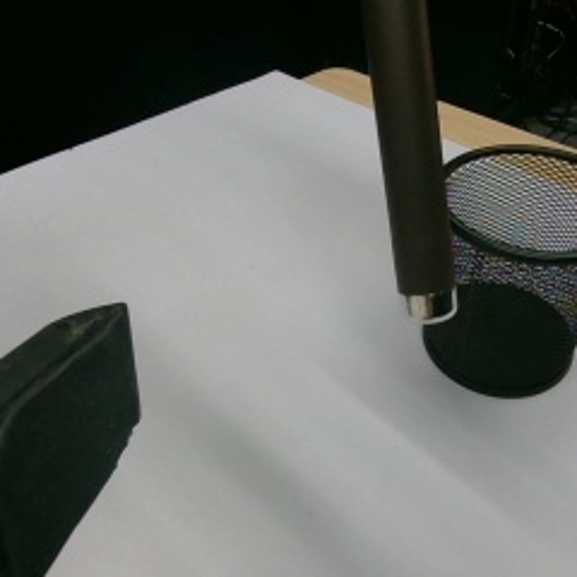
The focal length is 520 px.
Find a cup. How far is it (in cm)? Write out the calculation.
Pixel: (546, 215)
Opposite edges: (517, 394), (550, 151)
Apparent span = √((550 - 517)² + (394 - 151)²) = 245 px
Real span ≈ 12.3 cm
Distance from the camera = focal length × real span / apparent span = 520 × 12.3 / 245 = 26.1 cm
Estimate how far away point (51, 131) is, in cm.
79.3
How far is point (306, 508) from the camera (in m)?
0.231
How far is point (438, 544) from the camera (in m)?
0.218
